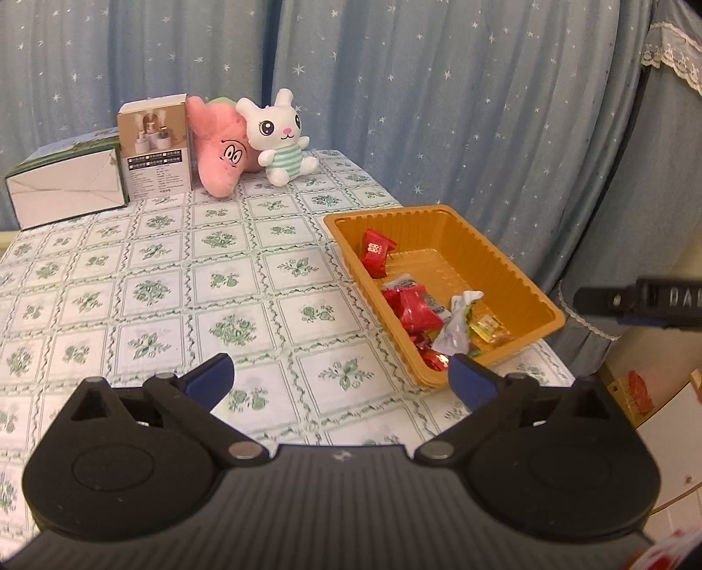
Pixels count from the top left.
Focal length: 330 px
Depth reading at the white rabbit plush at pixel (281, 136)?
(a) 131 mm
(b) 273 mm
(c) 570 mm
(c) 570 mm
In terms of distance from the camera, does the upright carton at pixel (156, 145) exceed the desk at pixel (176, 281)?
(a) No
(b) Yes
(b) Yes
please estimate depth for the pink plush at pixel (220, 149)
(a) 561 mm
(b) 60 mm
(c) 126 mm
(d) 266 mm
(a) 561 mm
